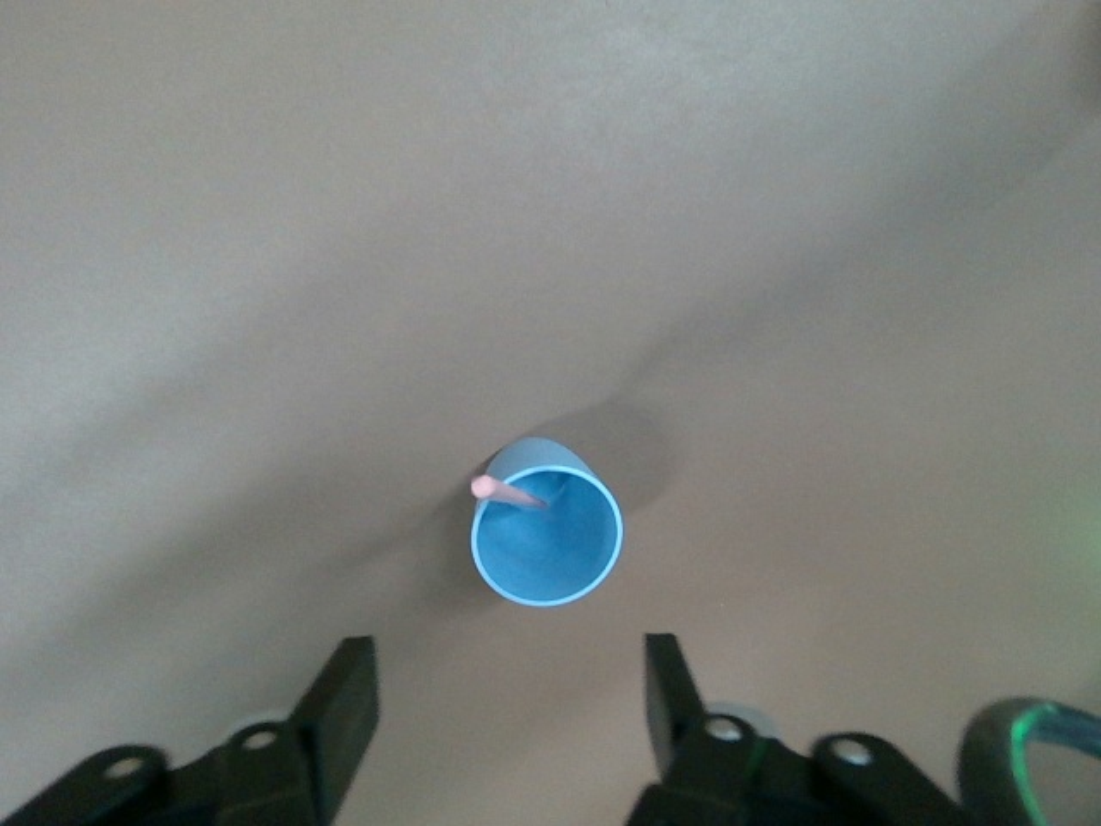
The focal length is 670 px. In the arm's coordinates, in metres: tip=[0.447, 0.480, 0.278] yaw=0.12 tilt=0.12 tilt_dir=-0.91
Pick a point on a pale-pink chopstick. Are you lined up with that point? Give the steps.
Pale-pink chopstick: at (506, 494)
Where the gripper would land: (505, 415)
Offset right in the picture ≈ 0.000 m
Offset up in the picture ≈ -0.016 m
Picture right, in the arm's axes = (cos(yaw), sin(yaw)) = (cos(0.12), sin(0.12)) = (0.993, 0.120)
Picture up, in the arm's axes = (-sin(yaw), cos(yaw)) = (-0.120, 0.993)
Move = offset right × picture right + offset up × picture up = 0.000 × (0.993, 0.120) + (-0.016) × (-0.120, 0.993) = (0.002, -0.016) m
New position = tip + move = (0.447, 0.480) + (0.002, -0.016) = (0.449, 0.464) m
Distance to move = √(0.002² + (-0.016)²) = 0.016 m
Lined up (within 0.02 m)? 0.016 < 0.02, so yes
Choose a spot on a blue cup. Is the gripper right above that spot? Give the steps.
Blue cup: at (547, 537)
Where the gripper would land: (505, 415)
Offset right in the picture ≈ 0.024 m
Offset up in the picture ≈ -0.070 m
Picture right, in the arm's axes = (cos(yaw), sin(yaw)) = (cos(0.12), sin(0.12)) = (0.993, 0.120)
Picture up, in the arm's axes = (-sin(yaw), cos(yaw)) = (-0.120, 0.993)
Move = offset right × picture right + offset up × picture up = 0.024 × (0.993, 0.120) + (-0.070) × (-0.120, 0.993) = (0.032, -0.067) m
New position = tip + move = (0.447, 0.480) + (0.032, -0.067) = (0.479, 0.413) m
Distance to move = √(0.032² + (-0.067)²) = 0.074 m
Lined up (within 0.02 m)? 0.074 ≥ 0.02, so no
